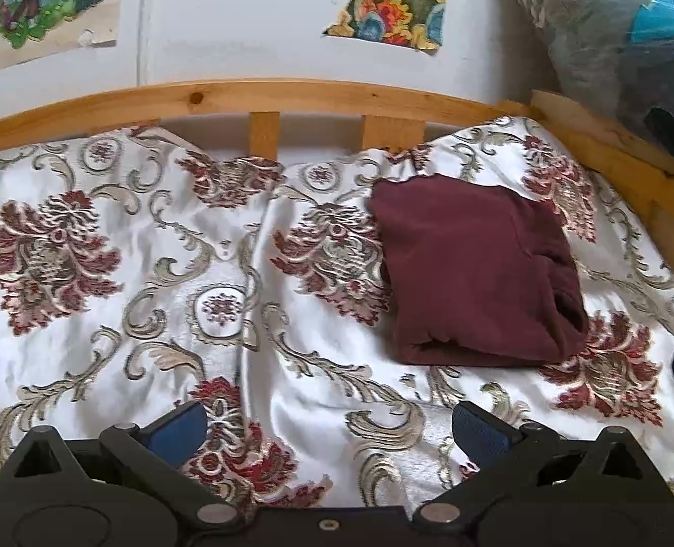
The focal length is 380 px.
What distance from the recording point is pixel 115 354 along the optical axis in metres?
0.283

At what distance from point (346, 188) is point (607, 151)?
48.6 cm

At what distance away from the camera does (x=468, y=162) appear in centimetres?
56.8

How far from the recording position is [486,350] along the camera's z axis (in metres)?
0.303

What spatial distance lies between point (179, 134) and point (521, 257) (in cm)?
52.7

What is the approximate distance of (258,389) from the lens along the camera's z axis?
0.270 meters

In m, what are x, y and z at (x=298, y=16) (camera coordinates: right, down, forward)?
(-0.064, -0.460, 0.561)

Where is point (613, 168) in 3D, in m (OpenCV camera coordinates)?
(0.493, -0.204, 0.533)

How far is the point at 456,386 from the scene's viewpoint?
307mm

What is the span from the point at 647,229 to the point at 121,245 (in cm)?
78.7

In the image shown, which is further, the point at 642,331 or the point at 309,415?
the point at 642,331

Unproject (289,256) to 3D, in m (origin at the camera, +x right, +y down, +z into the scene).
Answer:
(-0.052, -0.018, 0.418)

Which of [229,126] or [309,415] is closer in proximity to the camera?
[309,415]

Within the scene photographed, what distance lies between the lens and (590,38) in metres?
0.444

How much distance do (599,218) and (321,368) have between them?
0.524 metres

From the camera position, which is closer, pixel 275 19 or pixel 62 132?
pixel 62 132

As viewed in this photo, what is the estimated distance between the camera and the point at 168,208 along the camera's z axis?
47.1 cm

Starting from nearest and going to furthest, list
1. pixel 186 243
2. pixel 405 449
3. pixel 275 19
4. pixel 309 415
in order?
1. pixel 405 449
2. pixel 309 415
3. pixel 186 243
4. pixel 275 19

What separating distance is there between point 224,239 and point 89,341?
0.677 feet

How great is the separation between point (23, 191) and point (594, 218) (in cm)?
80.4

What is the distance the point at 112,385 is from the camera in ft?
0.849

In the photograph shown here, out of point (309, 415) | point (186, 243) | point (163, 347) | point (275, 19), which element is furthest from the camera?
point (275, 19)

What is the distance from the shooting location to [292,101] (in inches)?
22.60
